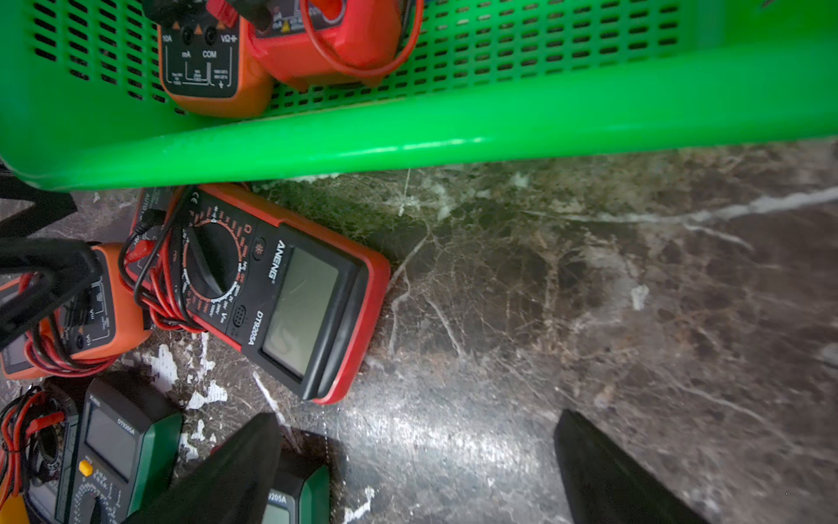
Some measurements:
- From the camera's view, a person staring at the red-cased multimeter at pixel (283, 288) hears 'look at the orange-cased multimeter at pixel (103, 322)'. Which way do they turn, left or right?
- left
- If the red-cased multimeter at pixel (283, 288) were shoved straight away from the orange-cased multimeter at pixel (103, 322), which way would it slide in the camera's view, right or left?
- right
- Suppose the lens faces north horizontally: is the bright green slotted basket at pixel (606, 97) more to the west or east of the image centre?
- east
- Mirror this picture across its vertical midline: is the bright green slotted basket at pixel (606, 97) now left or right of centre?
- left
